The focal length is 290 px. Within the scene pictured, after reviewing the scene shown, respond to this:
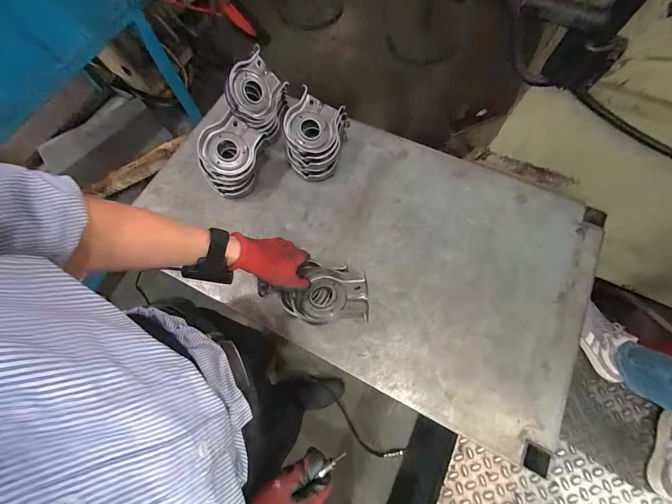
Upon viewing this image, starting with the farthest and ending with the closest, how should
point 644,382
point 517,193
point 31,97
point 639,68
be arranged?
1. point 31,97
2. point 644,382
3. point 517,193
4. point 639,68

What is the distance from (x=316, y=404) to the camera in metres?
1.128

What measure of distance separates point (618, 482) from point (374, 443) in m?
0.700

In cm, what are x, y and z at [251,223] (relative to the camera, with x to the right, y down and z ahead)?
(-17.7, -6.0, 61.4)

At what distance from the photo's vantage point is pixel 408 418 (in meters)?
1.108

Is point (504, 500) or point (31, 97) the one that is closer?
point (504, 500)

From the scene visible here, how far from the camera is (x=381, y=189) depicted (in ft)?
1.995

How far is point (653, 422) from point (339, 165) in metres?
1.136

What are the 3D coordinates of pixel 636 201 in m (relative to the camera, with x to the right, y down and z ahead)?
(0.649, -0.110, 0.632)

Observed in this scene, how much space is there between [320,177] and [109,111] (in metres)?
1.427

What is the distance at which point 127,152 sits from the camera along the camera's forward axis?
53.46 inches

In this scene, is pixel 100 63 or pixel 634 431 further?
pixel 100 63

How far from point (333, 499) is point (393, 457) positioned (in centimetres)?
27.6

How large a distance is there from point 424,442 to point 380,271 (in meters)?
0.929

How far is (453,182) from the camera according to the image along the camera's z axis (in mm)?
614

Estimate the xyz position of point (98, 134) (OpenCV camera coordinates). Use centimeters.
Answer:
(-108.6, -53.8, 133.5)

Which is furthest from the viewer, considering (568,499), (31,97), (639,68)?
(31,97)

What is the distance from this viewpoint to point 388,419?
3.684 feet

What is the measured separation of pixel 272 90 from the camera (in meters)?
0.640

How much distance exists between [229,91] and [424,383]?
0.651m

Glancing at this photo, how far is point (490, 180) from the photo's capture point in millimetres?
628

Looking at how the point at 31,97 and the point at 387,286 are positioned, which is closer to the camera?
the point at 387,286

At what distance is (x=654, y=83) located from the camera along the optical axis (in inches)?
15.98
